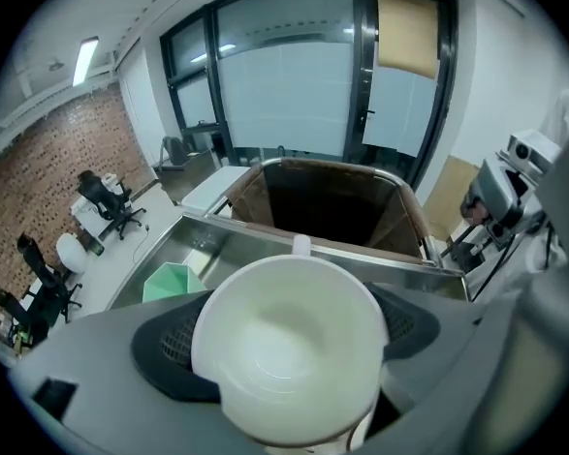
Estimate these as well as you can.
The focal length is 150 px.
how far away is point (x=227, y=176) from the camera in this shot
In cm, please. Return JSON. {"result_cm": 143.5}
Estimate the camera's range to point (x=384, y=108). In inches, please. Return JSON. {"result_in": 37.6}
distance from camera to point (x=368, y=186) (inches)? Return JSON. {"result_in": 14.7}
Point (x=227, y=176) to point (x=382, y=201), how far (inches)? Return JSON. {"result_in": 57.5}
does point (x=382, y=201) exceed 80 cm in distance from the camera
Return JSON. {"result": false}
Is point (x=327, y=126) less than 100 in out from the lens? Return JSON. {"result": true}
